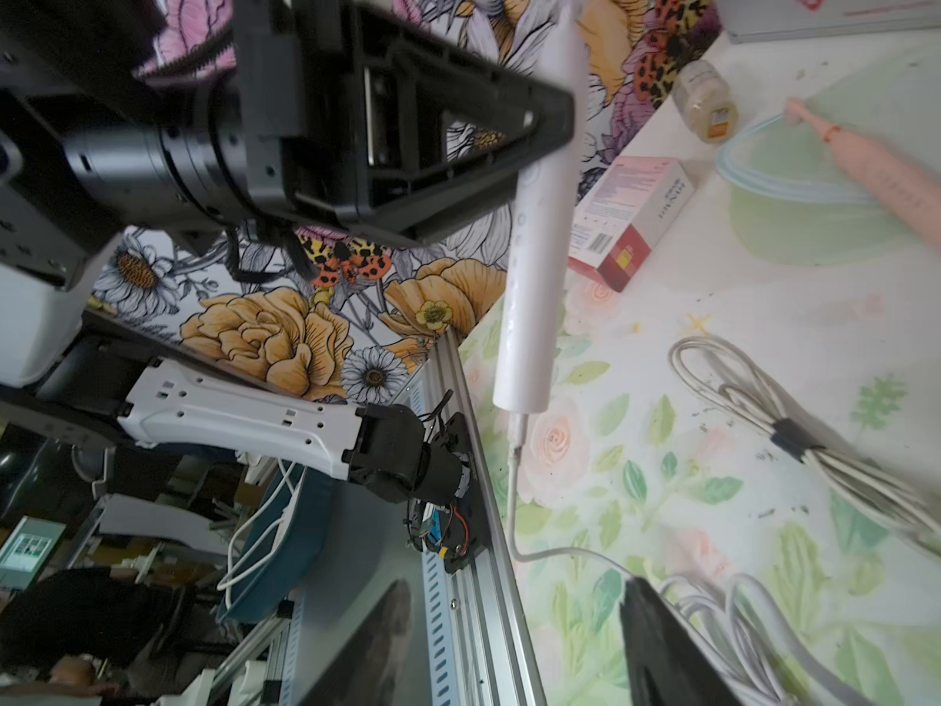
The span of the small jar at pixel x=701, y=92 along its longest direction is 0.096 metres.
